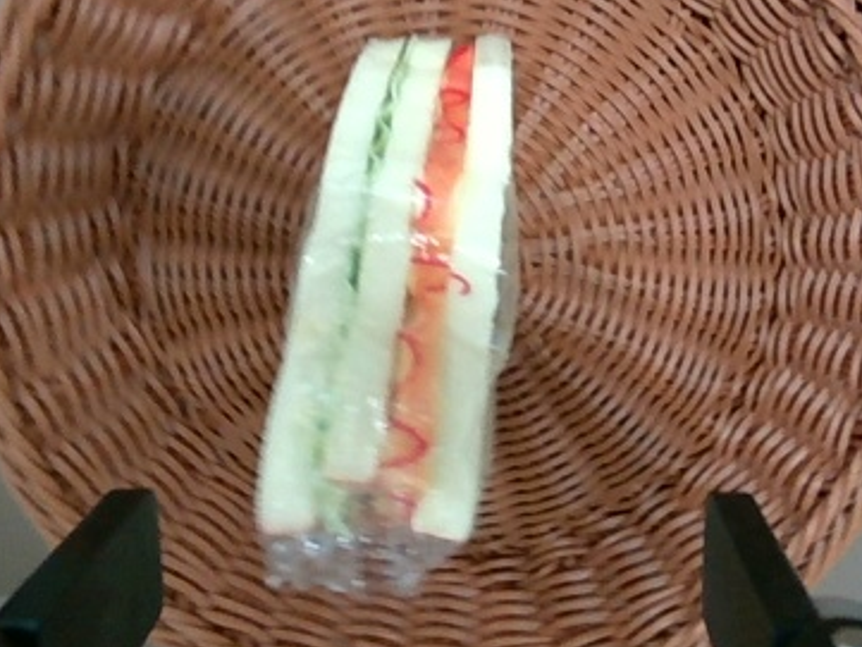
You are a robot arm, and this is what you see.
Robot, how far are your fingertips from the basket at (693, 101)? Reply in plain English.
Around 0.180 meters, I'd say.
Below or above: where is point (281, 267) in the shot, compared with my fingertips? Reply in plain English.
Point (281, 267) appears above the fingertips in the shot.
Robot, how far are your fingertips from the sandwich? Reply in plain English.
Around 0.068 meters, I'd say.
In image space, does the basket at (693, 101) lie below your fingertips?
No.
